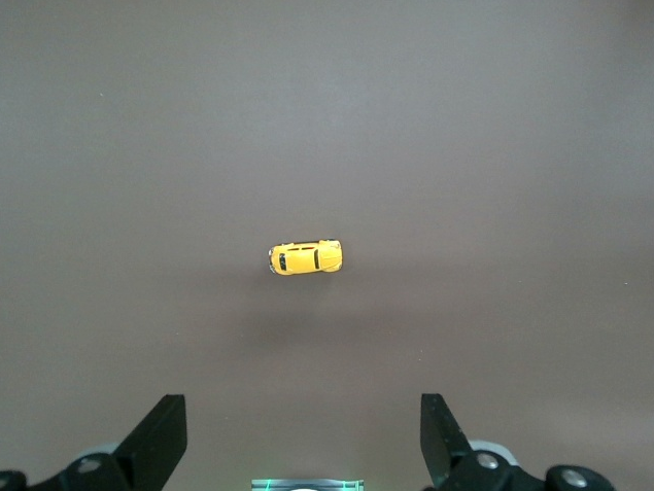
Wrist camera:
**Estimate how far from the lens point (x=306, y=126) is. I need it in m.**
About 0.582 m.

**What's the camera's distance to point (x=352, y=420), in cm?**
Around 66.7 cm.

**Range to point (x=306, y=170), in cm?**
About 59.3 cm from the camera.

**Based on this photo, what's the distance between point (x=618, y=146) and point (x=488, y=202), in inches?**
Roughly 8.1 in in a straight line.

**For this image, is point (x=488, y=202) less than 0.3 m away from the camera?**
nope

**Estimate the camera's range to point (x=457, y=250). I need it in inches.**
Roughly 24.2 in from the viewpoint.

